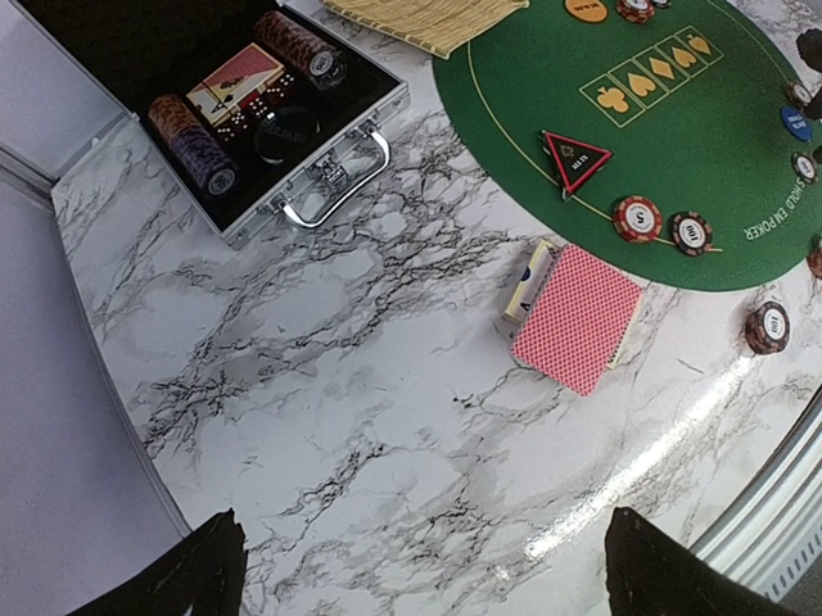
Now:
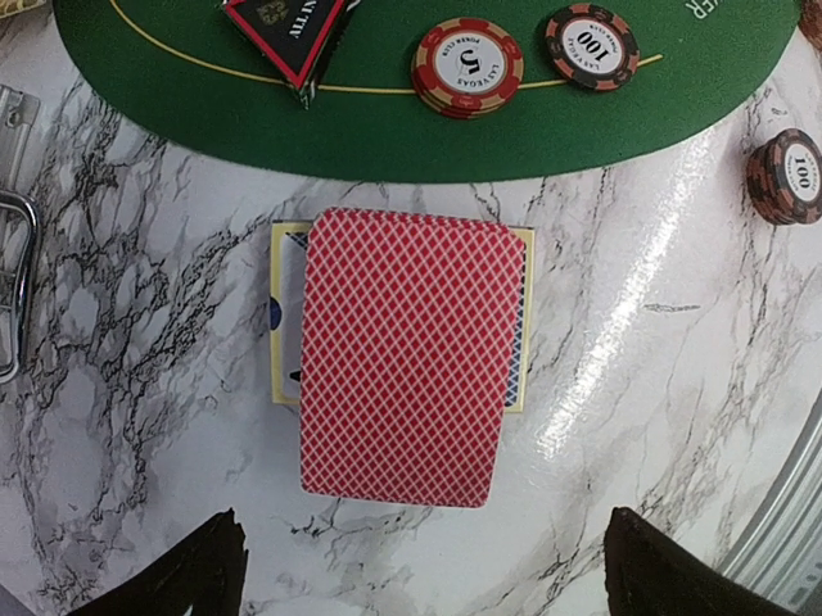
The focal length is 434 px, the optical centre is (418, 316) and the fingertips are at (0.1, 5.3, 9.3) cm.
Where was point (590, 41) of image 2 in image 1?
[691, 230]
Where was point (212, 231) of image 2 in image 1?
[497, 229]
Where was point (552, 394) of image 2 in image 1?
[622, 379]
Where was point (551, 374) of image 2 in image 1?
[625, 369]
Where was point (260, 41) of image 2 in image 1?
[558, 161]
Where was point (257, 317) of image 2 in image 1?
[502, 278]
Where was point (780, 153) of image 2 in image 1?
[764, 310]
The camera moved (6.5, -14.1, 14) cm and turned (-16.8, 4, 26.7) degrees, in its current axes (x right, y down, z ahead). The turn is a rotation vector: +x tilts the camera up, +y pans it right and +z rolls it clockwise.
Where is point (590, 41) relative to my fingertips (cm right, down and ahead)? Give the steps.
Match in image 1: (691, 230)
Lens distortion: too large to triangulate
Estimated depth ≈ 14.1 cm
Right of the camera ≈ 6.9 cm
Down from the camera ≈ -11.1 cm
From the fingertips = (right, down, depth) - fingertips = (6.9, -11.1, 14.1) - (0.1, 5.3, 9.3) = (6.8, -16.4, 4.8) cm
Between the fingers? no
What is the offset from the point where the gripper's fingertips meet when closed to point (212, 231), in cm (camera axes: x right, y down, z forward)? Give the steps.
Match in image 1: (497, 229)
Lens distortion: too large to triangulate
Estimated depth ≈ 16.2 cm
Right of the camera ≈ -8.5 cm
Down from the camera ≈ -3.5 cm
From the fingertips = (right, down, depth) - fingertips = (-8.5, -3.5, 16.2) - (0.1, 5.3, 9.3) = (-8.6, -8.8, 6.9) cm
Between the fingers? no
